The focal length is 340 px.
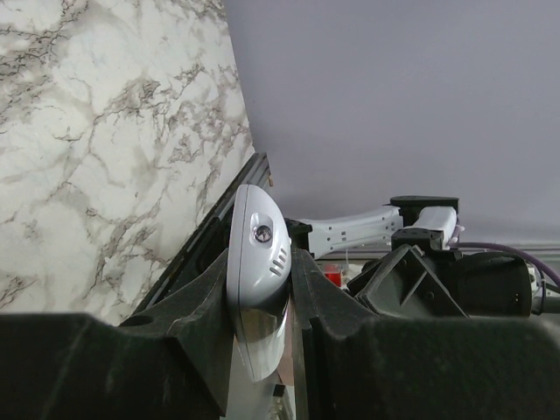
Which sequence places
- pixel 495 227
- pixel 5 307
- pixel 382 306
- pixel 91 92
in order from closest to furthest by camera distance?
pixel 382 306, pixel 5 307, pixel 91 92, pixel 495 227

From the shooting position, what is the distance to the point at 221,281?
105mm

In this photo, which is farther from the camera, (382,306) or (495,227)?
(495,227)

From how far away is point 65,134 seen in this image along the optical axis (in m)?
0.30

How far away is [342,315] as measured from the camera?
0.08 metres

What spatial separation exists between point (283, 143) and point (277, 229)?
705mm

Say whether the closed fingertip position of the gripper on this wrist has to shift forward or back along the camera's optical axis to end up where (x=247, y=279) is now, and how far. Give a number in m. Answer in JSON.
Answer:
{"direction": "back", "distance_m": 0.040}

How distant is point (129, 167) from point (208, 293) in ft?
1.09

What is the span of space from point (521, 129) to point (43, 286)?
831 mm

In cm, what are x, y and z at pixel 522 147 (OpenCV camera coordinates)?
(50.3, -14.0, 70.9)

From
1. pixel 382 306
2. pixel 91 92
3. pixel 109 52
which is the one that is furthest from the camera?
pixel 109 52

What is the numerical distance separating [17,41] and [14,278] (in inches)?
7.18

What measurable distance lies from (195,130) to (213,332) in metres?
0.48

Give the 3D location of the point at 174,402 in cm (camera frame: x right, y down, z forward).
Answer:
(-1.9, 3.4, 6.1)

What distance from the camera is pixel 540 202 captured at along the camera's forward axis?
0.77m

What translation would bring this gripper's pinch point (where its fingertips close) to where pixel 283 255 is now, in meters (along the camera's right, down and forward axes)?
(0.007, -0.005, -0.030)

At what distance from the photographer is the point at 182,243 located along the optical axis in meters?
0.48

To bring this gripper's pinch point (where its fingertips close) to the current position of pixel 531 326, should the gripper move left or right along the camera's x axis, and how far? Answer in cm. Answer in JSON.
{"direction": "right", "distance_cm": 3.1}

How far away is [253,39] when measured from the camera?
692 mm

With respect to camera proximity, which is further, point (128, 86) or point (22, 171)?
point (128, 86)

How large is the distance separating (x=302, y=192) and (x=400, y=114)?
0.29 metres

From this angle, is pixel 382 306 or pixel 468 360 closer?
pixel 468 360

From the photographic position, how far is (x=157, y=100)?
436mm

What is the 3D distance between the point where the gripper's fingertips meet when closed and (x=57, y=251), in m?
0.23

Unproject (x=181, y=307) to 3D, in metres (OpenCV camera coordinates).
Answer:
(-0.025, 0.023, 0.084)

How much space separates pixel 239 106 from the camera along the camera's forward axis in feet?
2.31

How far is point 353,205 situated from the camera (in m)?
0.86
